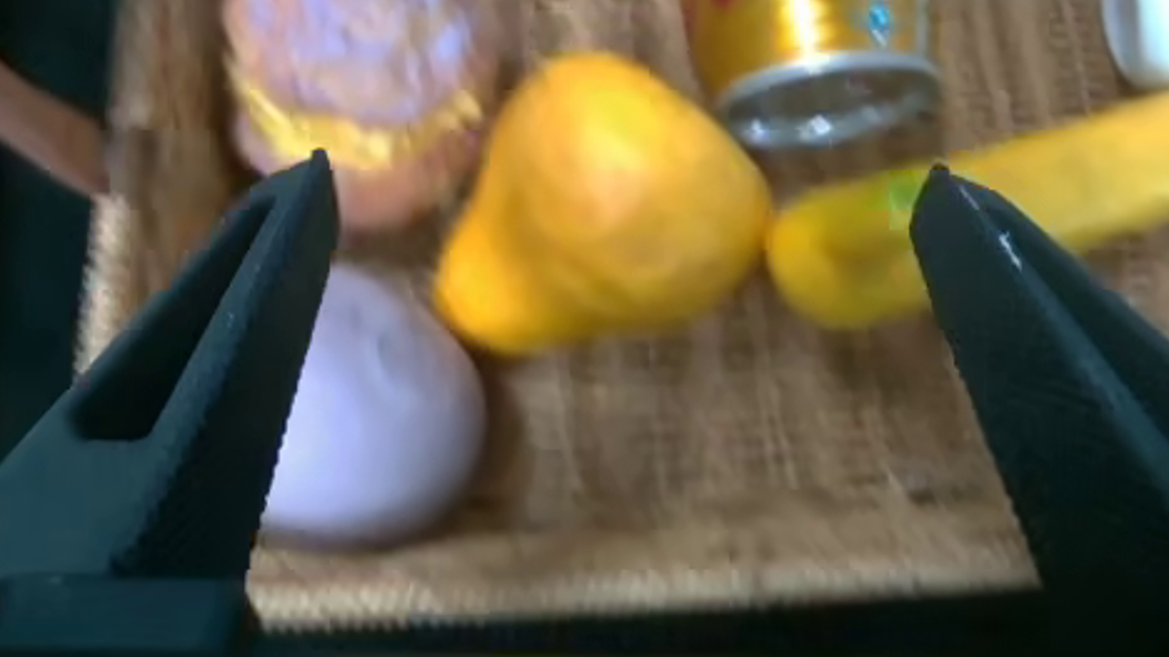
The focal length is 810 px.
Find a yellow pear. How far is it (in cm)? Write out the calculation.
Position in the image: (605, 241)
Edges: (481, 173), (742, 279)
Apparent size = √((742 - 481)² + (279 - 173)²) = 282 px
Physical size ≈ 6.8 cm
Depth = focal length × physical size / apparent size = 810 × 6.8 / 282 = 19.5 cm
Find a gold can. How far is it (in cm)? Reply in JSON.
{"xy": [805, 11], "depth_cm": 19.5}
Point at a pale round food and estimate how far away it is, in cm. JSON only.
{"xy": [383, 440], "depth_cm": 18.1}
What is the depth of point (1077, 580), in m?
0.085
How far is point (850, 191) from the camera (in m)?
0.186
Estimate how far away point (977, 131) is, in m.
0.254
